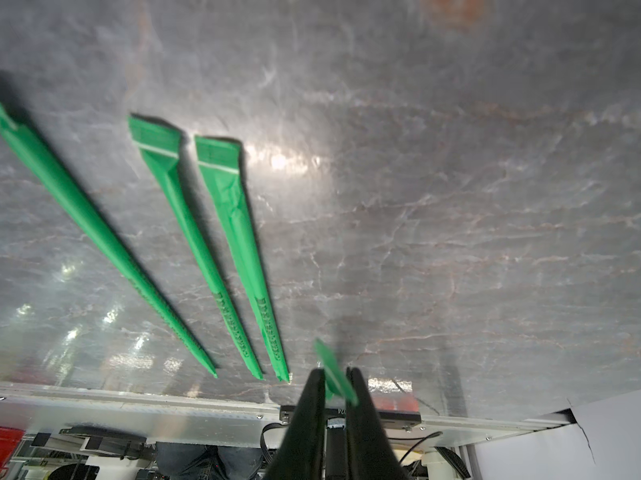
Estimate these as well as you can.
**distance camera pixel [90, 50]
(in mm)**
68

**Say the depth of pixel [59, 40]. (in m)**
0.067

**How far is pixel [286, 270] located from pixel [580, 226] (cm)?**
12.2

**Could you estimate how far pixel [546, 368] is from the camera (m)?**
0.213

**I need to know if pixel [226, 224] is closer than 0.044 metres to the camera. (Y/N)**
N

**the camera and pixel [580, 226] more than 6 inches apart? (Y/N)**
N

